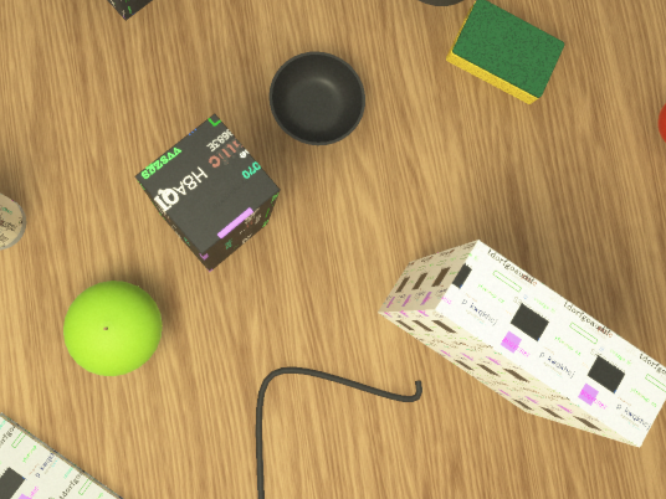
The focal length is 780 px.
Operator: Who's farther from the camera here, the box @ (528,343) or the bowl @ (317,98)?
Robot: the bowl
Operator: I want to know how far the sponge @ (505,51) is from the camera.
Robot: 30 in
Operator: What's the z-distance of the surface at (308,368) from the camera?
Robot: 29 in
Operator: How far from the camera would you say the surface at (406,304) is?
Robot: 25 in
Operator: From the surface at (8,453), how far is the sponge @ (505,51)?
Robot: 23 in
